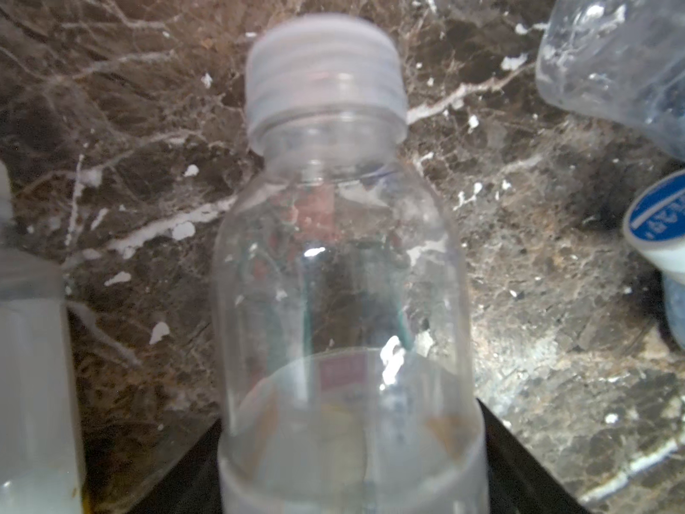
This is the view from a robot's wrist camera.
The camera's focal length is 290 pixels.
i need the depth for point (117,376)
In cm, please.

11.1 cm

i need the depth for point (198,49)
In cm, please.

10.5 cm

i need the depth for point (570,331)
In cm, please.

12.0 cm

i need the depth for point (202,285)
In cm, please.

11.0 cm

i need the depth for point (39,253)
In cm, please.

10.7 cm

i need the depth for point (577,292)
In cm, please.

11.9 cm

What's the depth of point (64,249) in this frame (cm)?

10.7 cm

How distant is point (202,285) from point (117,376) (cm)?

4.3 cm

